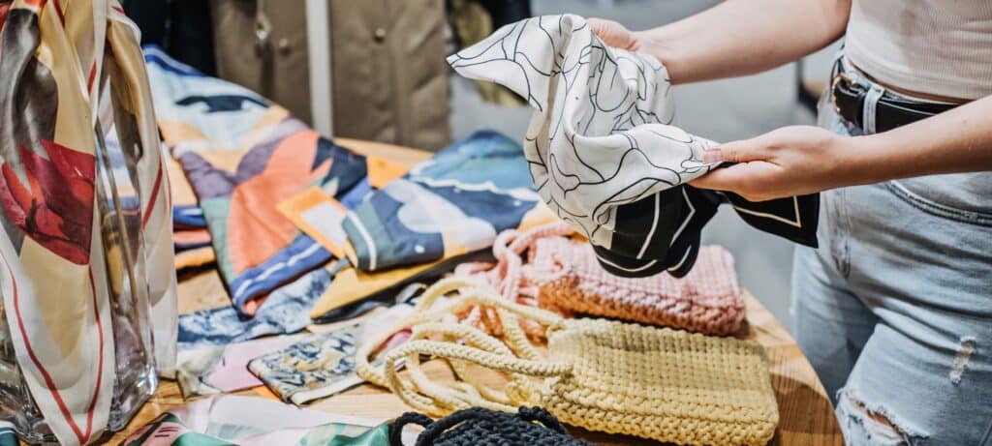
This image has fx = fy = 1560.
the colorful abstract print scarf at (249, 174) observed depth (feet)	7.6
lens-to-folded silk scarf at (615, 146) distance (feet)	5.4
the knitted handle at (461, 353) / the pink knit pouch at (608, 292) distance (feet)	0.7
point-to-point distance the colorful abstract print scarf at (249, 174)–the folded silk scarf at (615, 146) (feet)	2.7
pixel (627, 379) / pixel (114, 288) distance (feet)	1.9
pixel (146, 360) / pixel (978, 191) distance (feet)	3.2
depth reading for the pink knit pouch (feet)	6.3
